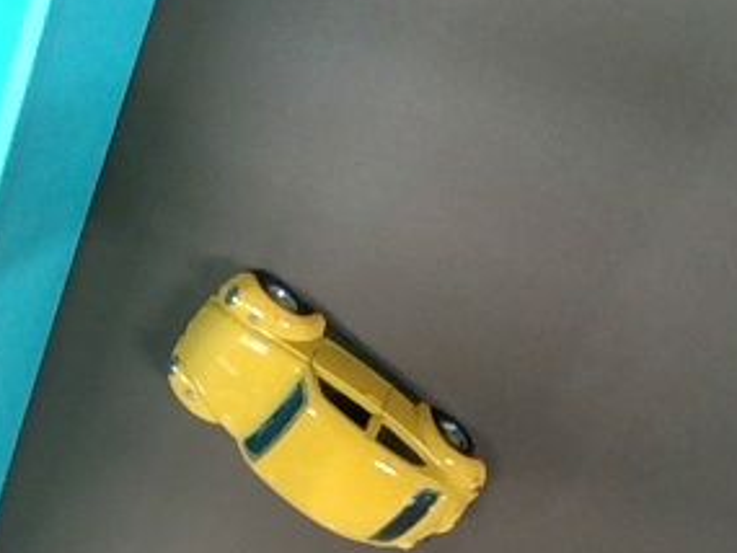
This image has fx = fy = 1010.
camera depth of pixel x=257, y=249 ... 314 millimeters
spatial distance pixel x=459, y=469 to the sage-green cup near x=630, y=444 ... can't see any sage-green cup
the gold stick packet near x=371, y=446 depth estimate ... gold stick packet not found
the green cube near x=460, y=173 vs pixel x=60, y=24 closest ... not in frame
